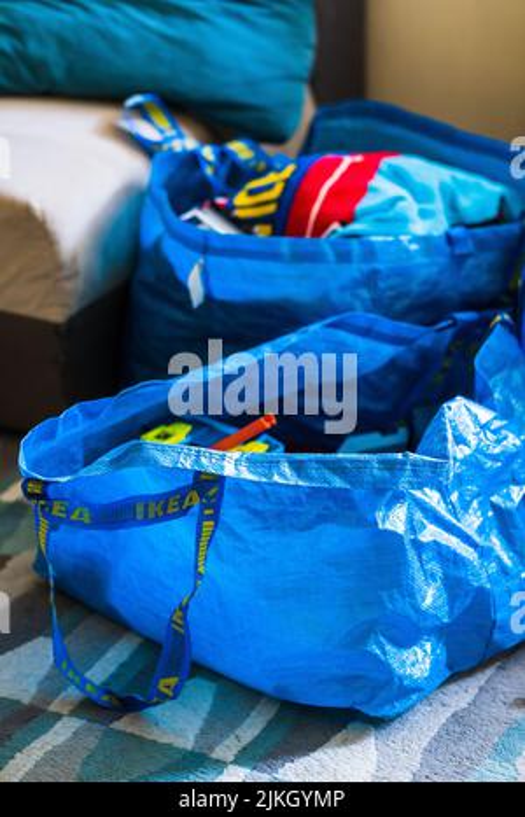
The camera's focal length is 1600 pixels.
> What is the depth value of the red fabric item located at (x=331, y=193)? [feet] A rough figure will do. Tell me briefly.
Approximately 7 ft.
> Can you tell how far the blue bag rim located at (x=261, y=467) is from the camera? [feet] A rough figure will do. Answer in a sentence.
The depth is 6 ft.
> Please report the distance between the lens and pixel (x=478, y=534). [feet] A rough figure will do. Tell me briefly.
6 ft from the camera.
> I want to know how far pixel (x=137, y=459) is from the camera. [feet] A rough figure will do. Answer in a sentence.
It's roughly 6 ft from the lens.
